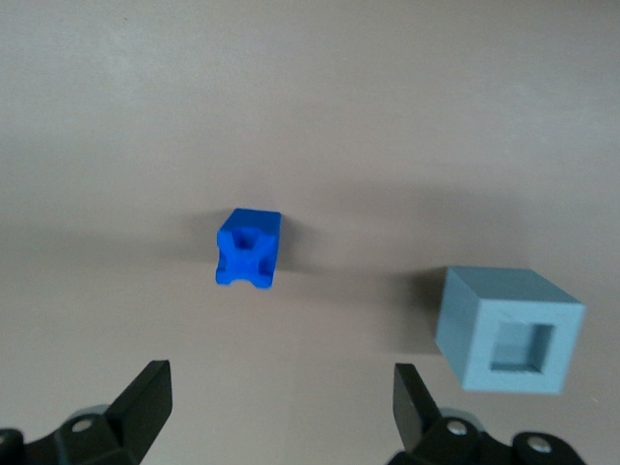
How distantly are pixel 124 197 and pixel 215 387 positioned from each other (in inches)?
8.88

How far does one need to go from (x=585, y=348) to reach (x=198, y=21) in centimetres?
51.6

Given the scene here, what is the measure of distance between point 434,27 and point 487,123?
9.8 cm

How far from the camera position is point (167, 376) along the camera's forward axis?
0.14 metres

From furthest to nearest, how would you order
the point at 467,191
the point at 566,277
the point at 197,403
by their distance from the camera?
the point at 197,403
the point at 566,277
the point at 467,191

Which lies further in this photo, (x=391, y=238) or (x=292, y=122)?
(x=391, y=238)

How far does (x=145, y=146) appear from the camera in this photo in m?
0.34

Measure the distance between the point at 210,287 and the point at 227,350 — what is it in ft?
0.25

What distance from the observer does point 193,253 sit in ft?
1.23

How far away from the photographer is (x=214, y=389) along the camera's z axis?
42.1 centimetres

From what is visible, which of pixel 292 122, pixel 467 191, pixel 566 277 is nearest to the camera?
pixel 292 122

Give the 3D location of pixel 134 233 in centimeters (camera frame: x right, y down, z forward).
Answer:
(-17.0, 0.1, 36.8)

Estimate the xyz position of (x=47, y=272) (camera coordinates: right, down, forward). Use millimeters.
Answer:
(-261, 40, 377)

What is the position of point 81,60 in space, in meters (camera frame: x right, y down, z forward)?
(-0.196, -0.147, 0.323)

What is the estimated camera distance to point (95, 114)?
33.6 cm

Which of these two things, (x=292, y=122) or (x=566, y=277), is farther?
(x=566, y=277)

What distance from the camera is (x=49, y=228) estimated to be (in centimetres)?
36.4

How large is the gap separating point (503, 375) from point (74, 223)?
1.389 feet

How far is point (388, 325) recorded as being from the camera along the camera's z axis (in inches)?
15.88

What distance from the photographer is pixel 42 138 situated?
0.34 m

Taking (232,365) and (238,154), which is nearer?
(238,154)

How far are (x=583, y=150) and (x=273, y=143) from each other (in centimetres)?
29.3

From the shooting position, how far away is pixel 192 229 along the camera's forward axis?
0.37m
